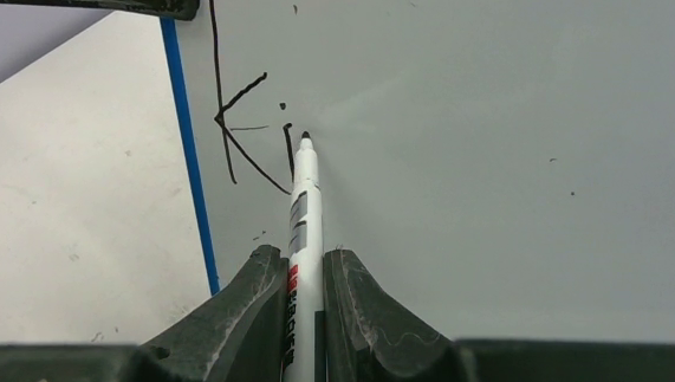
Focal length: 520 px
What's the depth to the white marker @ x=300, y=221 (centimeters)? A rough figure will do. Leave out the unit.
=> 15
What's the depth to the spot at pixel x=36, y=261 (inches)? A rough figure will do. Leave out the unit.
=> 17
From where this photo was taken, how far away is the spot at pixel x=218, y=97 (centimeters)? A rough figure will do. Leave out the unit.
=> 20
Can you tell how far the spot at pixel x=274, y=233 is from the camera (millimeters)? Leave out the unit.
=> 235
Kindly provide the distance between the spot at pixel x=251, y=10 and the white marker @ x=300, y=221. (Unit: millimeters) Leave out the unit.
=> 79
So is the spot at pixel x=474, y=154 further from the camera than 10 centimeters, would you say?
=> Yes
